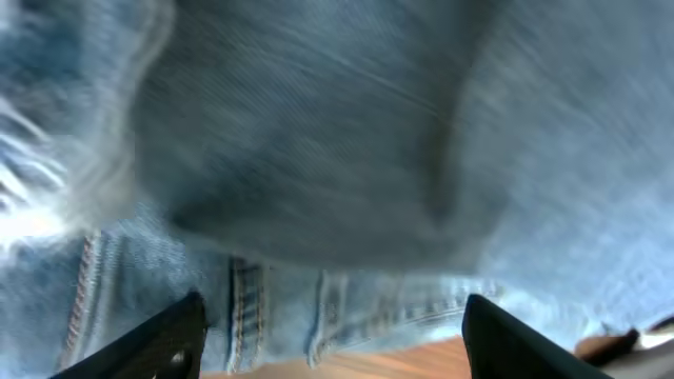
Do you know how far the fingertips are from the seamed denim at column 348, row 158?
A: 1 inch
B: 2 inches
B

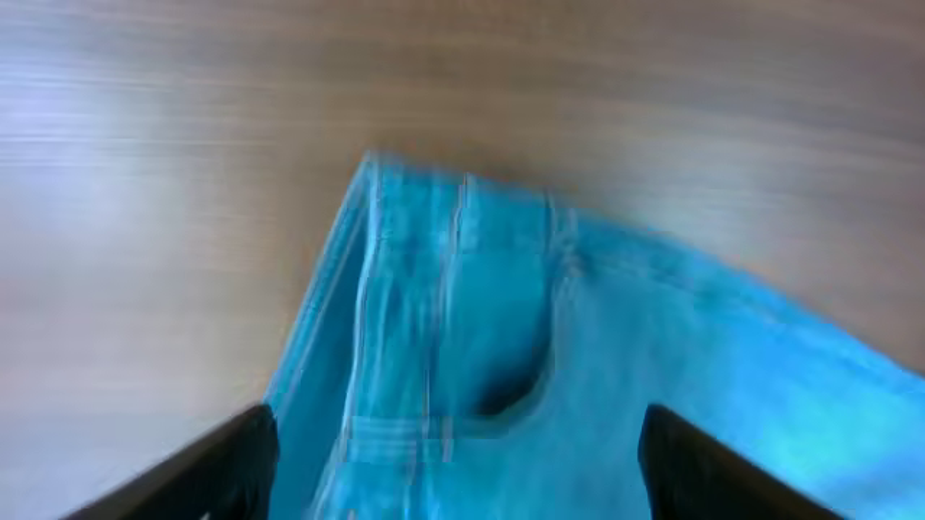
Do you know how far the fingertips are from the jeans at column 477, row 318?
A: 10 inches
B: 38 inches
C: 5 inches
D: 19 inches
C

